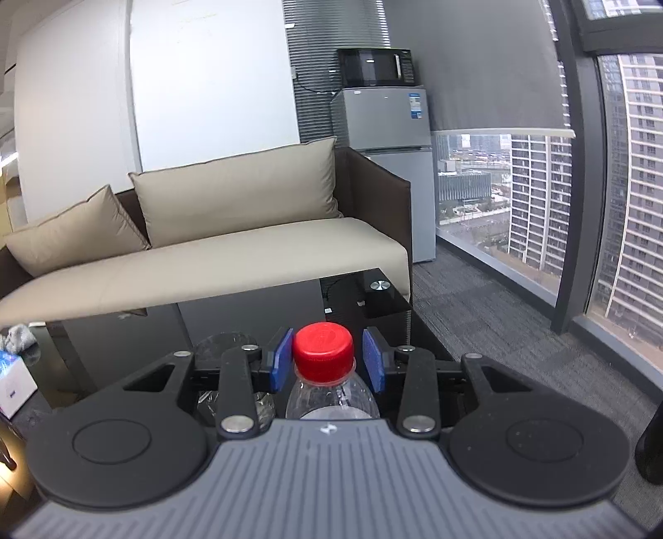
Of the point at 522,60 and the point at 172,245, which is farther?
the point at 172,245

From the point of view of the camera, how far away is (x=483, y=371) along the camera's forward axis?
8.2cm

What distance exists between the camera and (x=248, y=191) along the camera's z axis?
131.3cm

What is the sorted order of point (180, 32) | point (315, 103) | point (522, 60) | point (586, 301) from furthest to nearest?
point (315, 103)
point (180, 32)
point (586, 301)
point (522, 60)

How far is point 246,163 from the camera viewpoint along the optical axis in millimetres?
1304

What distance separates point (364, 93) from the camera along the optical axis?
1.449m

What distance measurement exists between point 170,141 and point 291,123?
27.11 inches

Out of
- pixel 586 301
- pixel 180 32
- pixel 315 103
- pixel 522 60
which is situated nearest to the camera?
pixel 522 60

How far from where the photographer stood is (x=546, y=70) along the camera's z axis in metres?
0.705

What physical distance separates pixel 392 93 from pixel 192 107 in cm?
109.1

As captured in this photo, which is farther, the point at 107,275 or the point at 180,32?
the point at 180,32

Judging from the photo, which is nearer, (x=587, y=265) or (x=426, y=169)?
(x=587, y=265)

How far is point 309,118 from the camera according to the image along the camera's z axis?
1924mm

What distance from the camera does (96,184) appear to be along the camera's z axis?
1.392 meters

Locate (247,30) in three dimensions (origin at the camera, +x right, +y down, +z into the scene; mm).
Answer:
(-458, -1301, 1306)

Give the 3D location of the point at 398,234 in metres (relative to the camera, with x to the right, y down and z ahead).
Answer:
(0.227, -0.099, 1.009)

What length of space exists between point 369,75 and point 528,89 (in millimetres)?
957

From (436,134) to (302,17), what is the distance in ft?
4.210

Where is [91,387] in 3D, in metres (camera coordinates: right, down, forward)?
(-0.402, 0.209, 0.372)

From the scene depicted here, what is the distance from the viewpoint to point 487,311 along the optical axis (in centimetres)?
124.3

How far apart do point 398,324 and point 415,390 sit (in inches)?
16.59

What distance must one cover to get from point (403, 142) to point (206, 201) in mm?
1072

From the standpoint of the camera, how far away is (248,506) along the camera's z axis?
3.8 cm
